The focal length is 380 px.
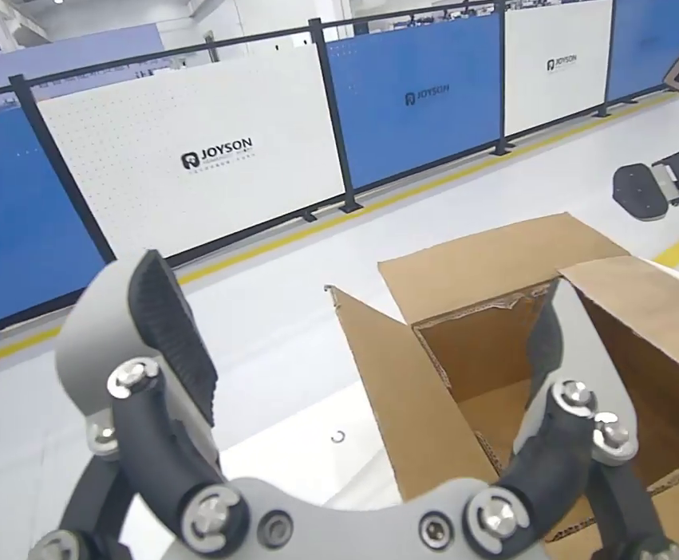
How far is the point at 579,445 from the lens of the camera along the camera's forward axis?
7.1cm

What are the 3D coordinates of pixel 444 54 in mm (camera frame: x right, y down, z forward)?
(711, -1529, 2459)

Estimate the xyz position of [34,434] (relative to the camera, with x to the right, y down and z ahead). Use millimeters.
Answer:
(-1161, 588, 1465)

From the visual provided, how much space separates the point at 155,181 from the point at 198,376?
2.275 m

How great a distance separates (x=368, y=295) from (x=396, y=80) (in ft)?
5.007

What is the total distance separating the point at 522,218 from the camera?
6.935 ft

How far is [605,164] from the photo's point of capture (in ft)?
8.150

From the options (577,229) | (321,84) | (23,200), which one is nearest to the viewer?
(577,229)

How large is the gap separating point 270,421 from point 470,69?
2.629 meters

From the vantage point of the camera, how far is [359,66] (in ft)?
7.462

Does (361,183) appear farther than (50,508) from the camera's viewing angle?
Yes

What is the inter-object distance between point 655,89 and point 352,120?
336.7cm

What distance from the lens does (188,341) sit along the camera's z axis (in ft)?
0.335

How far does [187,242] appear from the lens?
230.9 cm

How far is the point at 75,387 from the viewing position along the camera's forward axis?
7.8cm

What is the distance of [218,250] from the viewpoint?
2500 mm

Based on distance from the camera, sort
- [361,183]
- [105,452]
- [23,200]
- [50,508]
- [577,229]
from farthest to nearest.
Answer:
[361,183] → [23,200] → [50,508] → [577,229] → [105,452]

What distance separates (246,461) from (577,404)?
0.506 m

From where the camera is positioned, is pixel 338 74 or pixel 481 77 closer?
pixel 338 74

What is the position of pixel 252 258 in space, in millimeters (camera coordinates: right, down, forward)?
(-524, -135, 2337)

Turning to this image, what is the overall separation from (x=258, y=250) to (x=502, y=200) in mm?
1564

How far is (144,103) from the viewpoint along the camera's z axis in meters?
1.897
